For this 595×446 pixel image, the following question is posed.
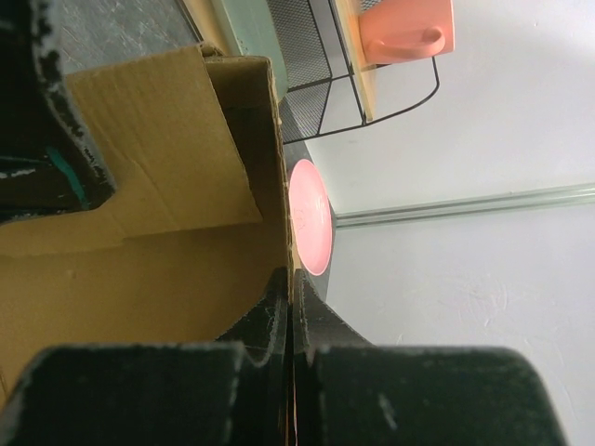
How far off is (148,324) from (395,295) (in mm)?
628

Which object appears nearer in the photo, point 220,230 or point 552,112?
point 220,230

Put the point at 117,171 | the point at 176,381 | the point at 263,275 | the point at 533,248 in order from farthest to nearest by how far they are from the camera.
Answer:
1. the point at 533,248
2. the point at 263,275
3. the point at 117,171
4. the point at 176,381

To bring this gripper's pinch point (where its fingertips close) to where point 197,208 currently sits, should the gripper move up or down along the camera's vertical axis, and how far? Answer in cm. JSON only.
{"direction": "up", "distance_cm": 2.7}

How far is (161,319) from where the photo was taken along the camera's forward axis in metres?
0.161

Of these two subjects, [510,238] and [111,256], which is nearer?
[111,256]

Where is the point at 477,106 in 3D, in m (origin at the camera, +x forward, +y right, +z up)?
(0.630, 0.317, 0.205)

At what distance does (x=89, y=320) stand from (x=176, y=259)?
4.6 cm

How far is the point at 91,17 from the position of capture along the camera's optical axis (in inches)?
11.14

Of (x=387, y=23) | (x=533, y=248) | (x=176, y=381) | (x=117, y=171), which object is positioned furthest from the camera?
(x=533, y=248)

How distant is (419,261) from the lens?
75.5 centimetres

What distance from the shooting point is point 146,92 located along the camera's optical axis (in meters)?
0.097

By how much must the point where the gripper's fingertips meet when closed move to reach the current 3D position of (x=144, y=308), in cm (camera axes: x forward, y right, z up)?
(1.2, -6.6, -1.7)

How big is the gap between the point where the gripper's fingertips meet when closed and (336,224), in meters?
0.747

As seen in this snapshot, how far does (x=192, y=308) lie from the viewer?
0.162m

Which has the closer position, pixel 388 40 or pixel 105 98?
pixel 105 98

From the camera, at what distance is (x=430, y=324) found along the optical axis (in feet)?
2.161

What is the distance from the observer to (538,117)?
24.54 inches

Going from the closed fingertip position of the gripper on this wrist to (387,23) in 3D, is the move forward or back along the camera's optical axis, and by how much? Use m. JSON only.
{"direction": "forward", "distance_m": 0.272}

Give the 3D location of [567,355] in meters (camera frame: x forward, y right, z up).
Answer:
(0.549, 0.416, -0.201)

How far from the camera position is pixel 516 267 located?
67.1 centimetres

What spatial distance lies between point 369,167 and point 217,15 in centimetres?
45.5

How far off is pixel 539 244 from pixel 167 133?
76.6 centimetres

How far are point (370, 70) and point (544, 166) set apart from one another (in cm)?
44.3

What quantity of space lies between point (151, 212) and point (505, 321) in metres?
0.654

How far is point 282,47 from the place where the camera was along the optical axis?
0.599 metres

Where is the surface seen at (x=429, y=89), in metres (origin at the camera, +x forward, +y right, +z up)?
(0.623, 0.230, 0.232)
